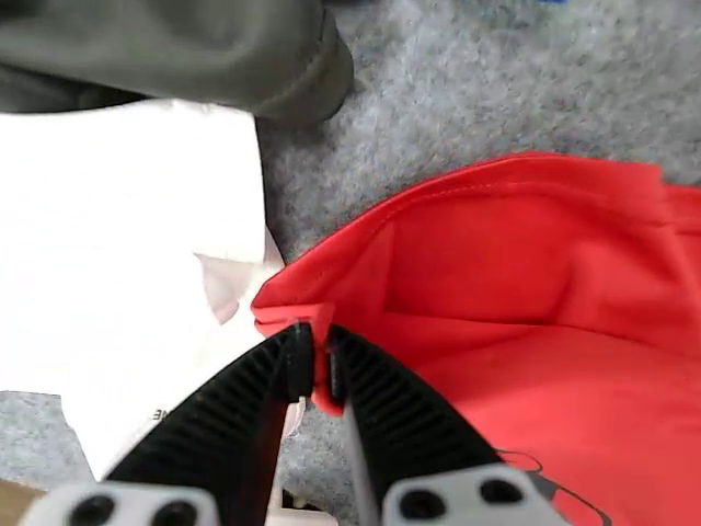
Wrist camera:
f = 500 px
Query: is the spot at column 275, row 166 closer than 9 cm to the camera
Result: No
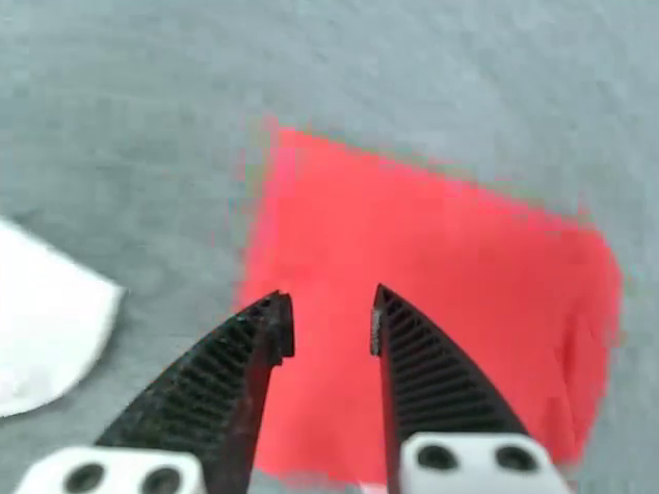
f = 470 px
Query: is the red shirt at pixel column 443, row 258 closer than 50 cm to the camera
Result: Yes
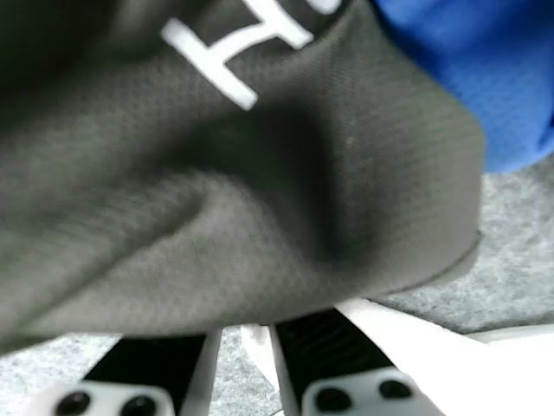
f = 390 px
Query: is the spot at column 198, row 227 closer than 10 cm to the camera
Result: Yes
